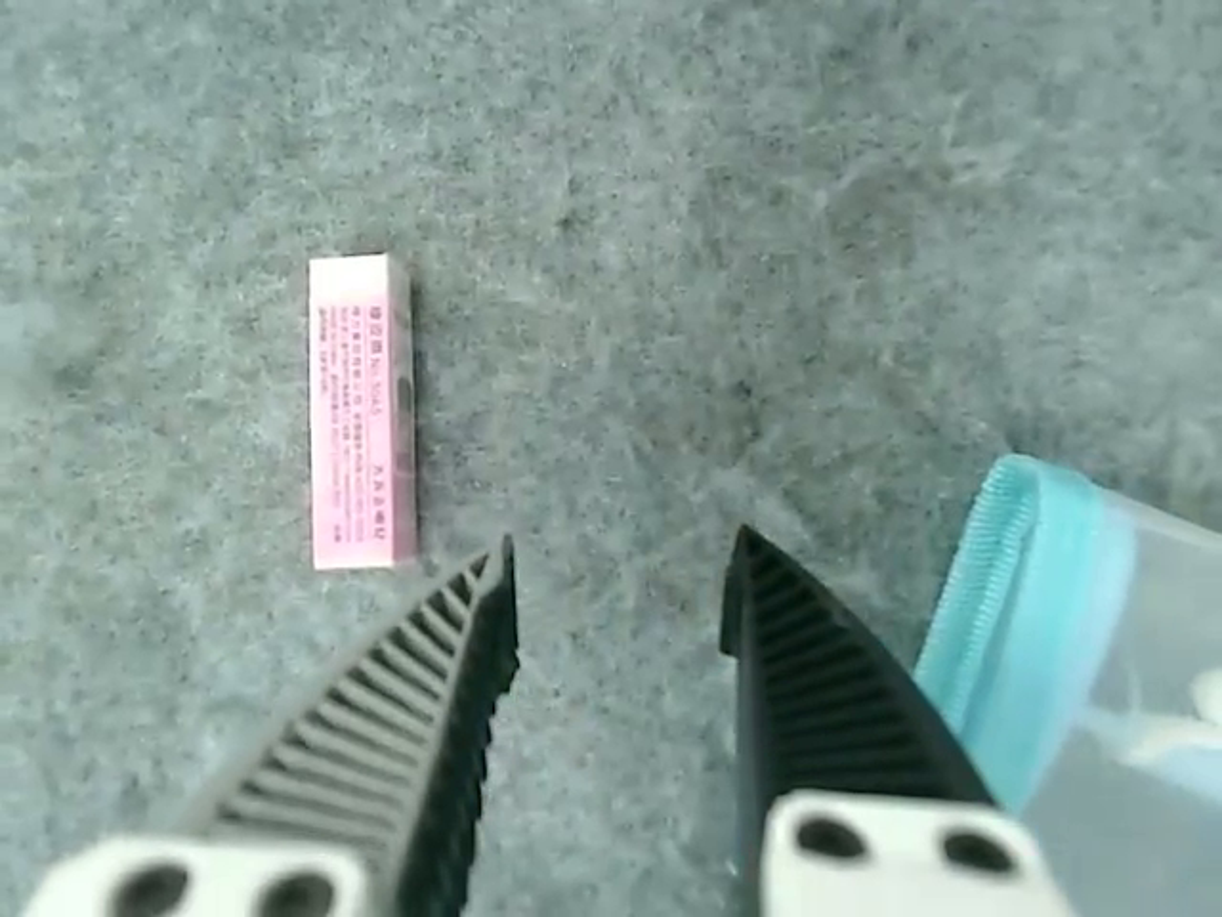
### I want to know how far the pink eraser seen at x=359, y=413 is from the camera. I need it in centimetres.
16.6cm

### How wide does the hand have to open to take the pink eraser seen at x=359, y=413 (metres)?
0.019m

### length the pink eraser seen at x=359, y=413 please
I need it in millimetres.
60mm

